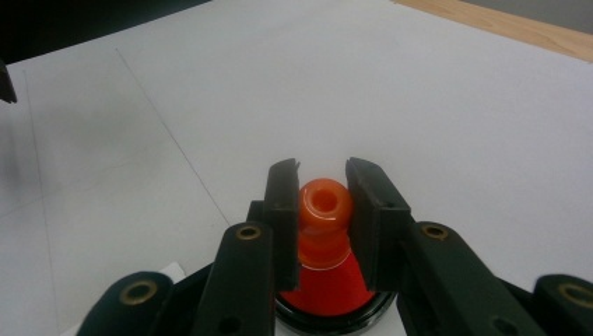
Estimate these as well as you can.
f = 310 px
between the point at (73, 23) and the point at (252, 109) which is further from camera
Answer in a sentence. -> Out of the point at (73, 23) and the point at (252, 109), the one further from the camera is the point at (73, 23).
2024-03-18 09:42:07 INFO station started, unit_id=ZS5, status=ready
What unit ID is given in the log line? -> ZS5
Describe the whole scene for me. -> Two black gripper jaws sit on either side of a shiny orange knob, which has a red lower part and a black ring at its base. It is on a white surface with thin lines on it. A strip of light wood runs along the top right edge, and the top left corner is dark.
Depth to the spot at (325, 224), please. Answer in a sentence. -> The spot at (325, 224) is at a depth of 9 centimeters.
Check: the point at (474, 275) nearer than 10 centimeters to camera? -> Yes
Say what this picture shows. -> A black gripper has its jaws around an orange and red object with a rounded top on a white surface.
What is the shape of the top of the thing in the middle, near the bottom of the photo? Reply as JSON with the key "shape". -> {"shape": "round"}
What's the 3D distance the point at (73, 23) to the spot at (325, 224)? Answer in a sentence. -> The direct distance between the point at (73, 23) and the spot at (325, 224) works out to 46 centimeters.
